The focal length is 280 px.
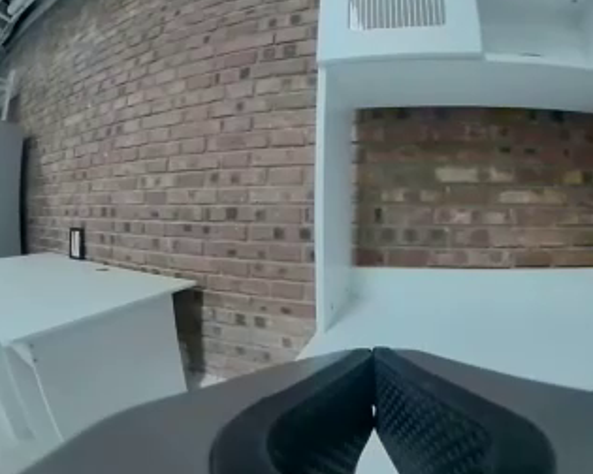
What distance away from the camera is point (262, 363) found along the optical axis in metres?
0.98

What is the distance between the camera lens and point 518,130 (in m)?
0.59

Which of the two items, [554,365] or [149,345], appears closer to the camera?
[554,365]

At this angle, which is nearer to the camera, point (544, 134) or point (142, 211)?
point (544, 134)

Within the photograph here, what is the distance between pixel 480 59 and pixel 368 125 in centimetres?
40.3

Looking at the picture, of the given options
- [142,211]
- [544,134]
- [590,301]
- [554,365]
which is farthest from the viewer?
[142,211]

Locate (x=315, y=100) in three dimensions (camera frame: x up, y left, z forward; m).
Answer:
(0.417, -0.044, 0.818)

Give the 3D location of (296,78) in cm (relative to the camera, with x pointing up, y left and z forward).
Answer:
(50.2, 1.8, 83.4)

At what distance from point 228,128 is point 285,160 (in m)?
0.25

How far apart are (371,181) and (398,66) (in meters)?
0.36

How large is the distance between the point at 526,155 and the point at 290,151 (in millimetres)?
697

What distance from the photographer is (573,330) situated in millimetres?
398

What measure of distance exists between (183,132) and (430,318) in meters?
1.02

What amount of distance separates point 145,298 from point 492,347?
886 millimetres

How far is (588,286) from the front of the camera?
48.8 cm

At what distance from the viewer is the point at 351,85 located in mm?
572

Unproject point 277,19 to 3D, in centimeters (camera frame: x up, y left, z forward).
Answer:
(74.0, 10.1, 84.1)

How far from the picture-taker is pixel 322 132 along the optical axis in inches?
19.55

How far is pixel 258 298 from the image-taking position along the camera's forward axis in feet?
3.14

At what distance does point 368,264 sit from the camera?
0.80 m

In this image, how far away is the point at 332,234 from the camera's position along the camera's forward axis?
577mm

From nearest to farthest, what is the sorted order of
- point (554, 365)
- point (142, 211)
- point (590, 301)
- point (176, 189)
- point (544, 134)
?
point (554, 365) < point (590, 301) < point (544, 134) < point (176, 189) < point (142, 211)

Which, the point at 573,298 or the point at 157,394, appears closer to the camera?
the point at 573,298
